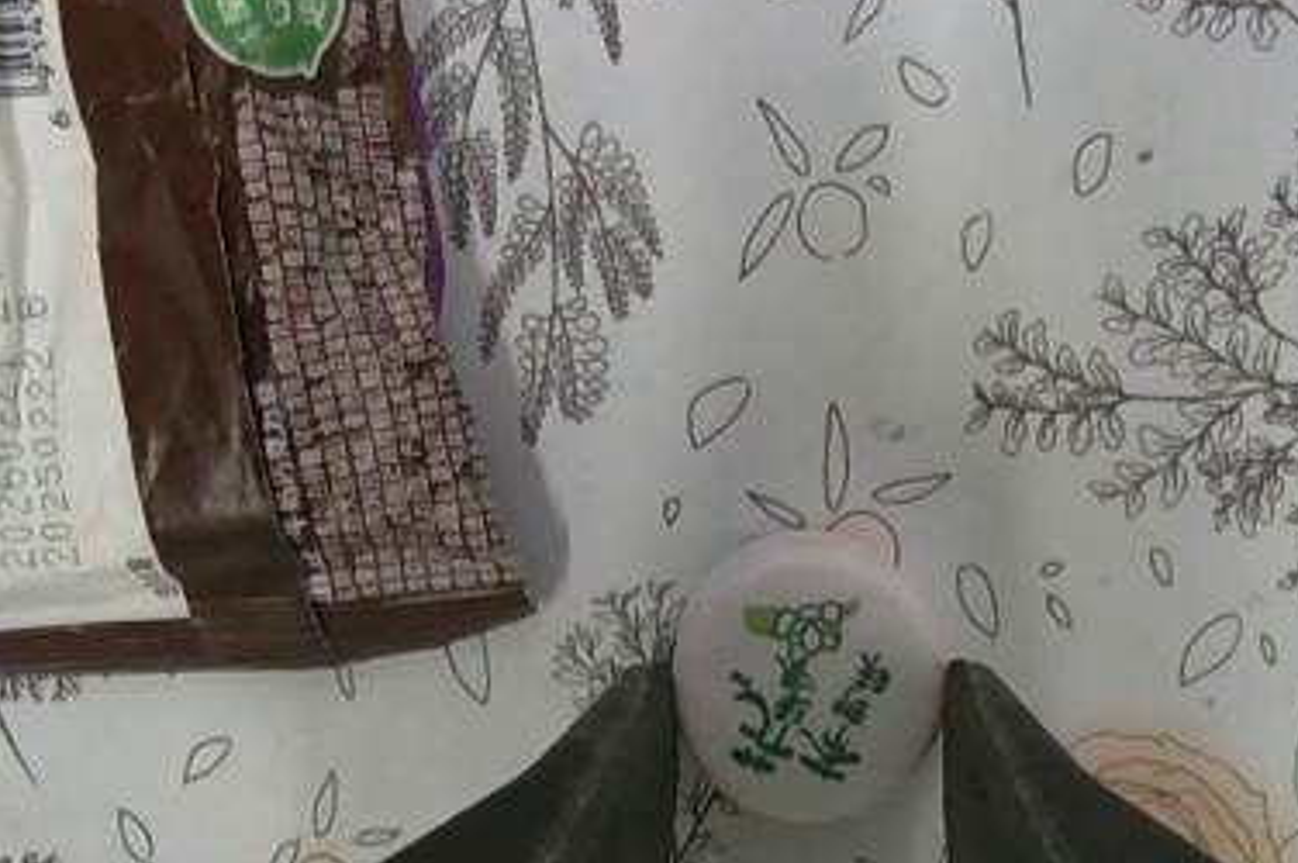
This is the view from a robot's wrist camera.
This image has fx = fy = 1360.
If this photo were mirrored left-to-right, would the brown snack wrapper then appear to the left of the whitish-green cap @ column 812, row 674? No
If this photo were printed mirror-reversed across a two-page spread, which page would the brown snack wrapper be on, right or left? Right
